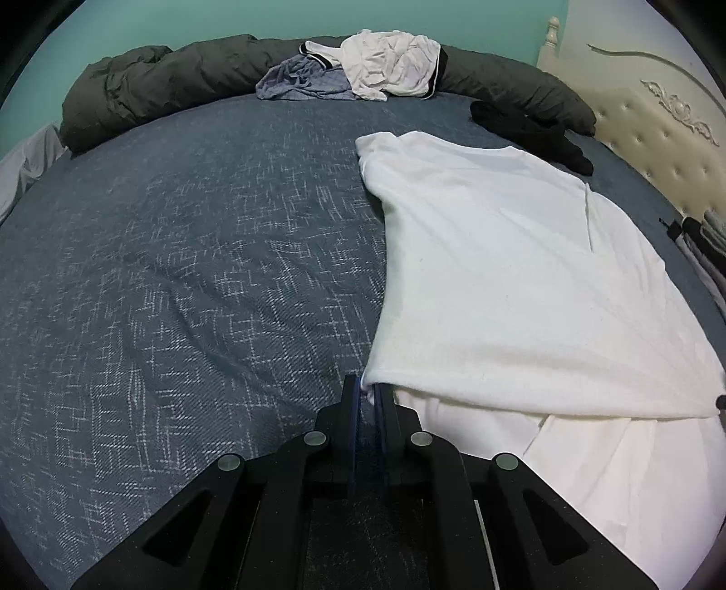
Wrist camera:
Prompt: Looking at this photo, what's the depth of the spot at pixel column 491, row 273?
[1] 15 cm [2] 11 cm [3] 8 cm
Response: [1] 15 cm

Prompt: How far back from the lens is the spot at pixel column 298, row 420?
[1] 11 cm [2] 3 cm [3] 5 cm [4] 20 cm
Response: [1] 11 cm

Prompt: I'd like the distance from the camera to the spot at pixel column 140, row 431.
[1] 15 cm [2] 24 cm [3] 9 cm
Response: [3] 9 cm

